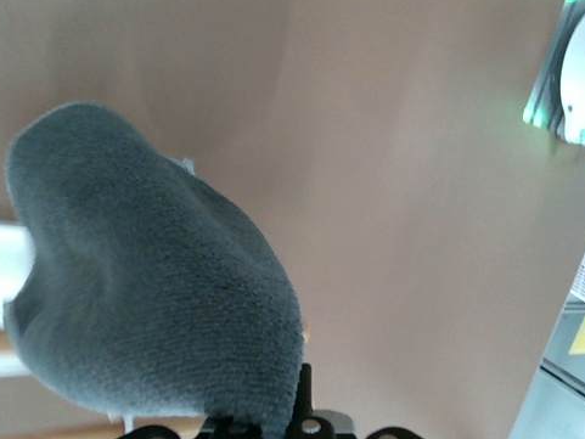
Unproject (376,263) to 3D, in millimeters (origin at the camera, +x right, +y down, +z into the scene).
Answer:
(85, 44, 475)

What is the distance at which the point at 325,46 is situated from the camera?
1.224 ft

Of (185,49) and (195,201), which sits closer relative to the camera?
(195,201)

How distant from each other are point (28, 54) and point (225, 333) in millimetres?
245

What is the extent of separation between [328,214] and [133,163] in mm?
266

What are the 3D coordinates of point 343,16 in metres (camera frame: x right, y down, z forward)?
(0.041, -0.163, 0.372)

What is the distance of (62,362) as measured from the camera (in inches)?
5.67

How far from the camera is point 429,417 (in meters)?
0.610

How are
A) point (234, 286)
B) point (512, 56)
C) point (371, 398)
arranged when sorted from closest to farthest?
point (234, 286), point (512, 56), point (371, 398)

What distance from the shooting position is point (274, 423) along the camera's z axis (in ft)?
0.394

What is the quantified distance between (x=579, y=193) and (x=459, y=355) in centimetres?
27.5

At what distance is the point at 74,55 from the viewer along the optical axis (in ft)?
0.969

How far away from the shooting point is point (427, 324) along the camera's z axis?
0.545 m

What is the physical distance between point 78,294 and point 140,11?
218mm

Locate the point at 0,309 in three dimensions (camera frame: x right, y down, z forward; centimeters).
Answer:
(-19.2, 5.9, 31.8)

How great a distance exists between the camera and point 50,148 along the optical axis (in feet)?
0.623

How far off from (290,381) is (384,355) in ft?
1.395

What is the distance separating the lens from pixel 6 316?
7.12 inches

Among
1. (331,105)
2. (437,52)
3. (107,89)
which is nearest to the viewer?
(107,89)

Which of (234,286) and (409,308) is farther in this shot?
(409,308)

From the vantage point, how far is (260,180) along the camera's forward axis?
0.383 m

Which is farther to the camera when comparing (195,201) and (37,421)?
(37,421)

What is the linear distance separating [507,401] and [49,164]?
731 millimetres
